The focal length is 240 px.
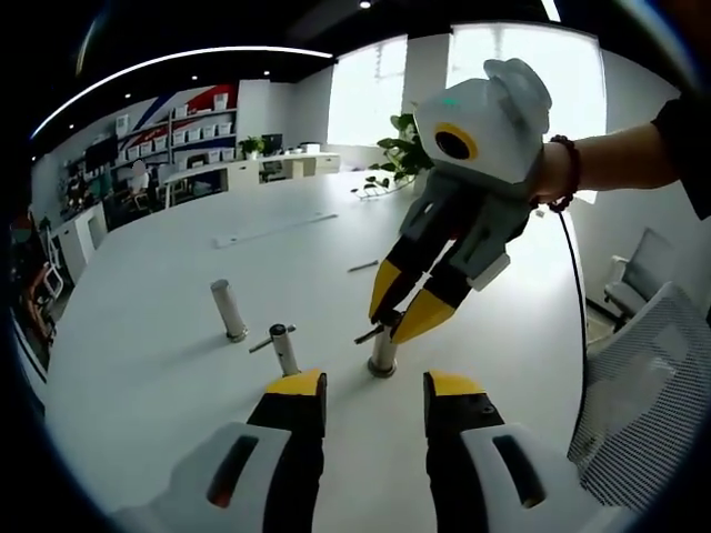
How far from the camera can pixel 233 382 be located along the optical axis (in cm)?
16.9

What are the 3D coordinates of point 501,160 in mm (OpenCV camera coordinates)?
(69, -58, 101)

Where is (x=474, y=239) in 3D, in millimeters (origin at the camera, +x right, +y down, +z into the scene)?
(67, -20, 140)

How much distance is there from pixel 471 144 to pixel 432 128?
2.4 centimetres

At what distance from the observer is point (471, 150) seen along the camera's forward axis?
0.351 feet

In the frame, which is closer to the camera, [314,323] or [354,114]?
[314,323]

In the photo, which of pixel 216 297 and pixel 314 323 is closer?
pixel 216 297

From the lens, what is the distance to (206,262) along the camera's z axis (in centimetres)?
33.9

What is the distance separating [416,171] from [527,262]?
0.465 metres

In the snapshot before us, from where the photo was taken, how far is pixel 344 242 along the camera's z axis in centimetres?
43.1

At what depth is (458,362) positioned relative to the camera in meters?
0.211

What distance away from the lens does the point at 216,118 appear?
322.7 cm

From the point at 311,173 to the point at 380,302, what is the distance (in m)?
3.369

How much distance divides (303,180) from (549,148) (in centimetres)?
103.1

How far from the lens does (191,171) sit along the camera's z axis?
2.332 meters

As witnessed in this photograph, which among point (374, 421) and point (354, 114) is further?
point (354, 114)

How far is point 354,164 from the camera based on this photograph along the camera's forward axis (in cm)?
361.8
